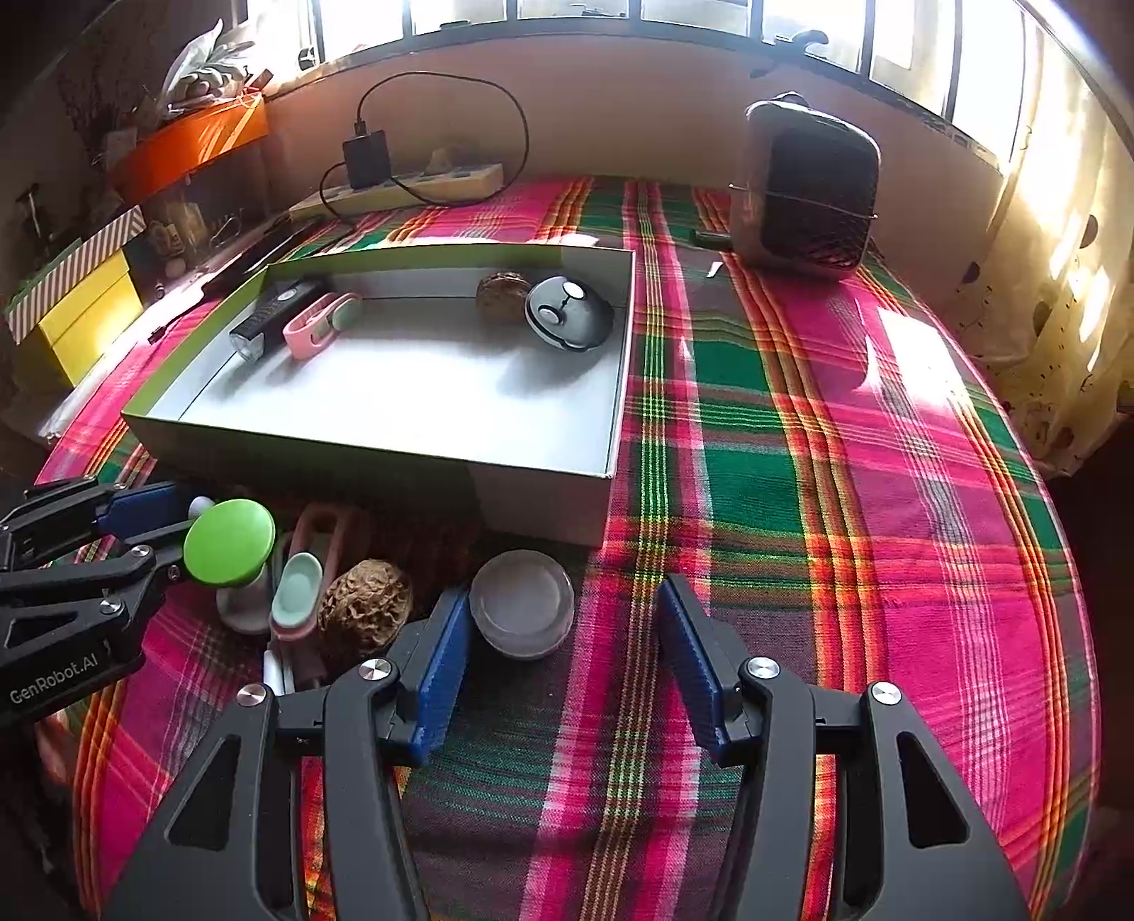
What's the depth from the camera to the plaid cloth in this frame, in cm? I'd estimate 16.4 centimeters.
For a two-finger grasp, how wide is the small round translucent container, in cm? About 2.6 centimeters.
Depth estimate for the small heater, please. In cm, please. Looks like 21.3 centimeters.
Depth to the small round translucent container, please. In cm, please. It's roughly 10.6 centimeters from the lens.
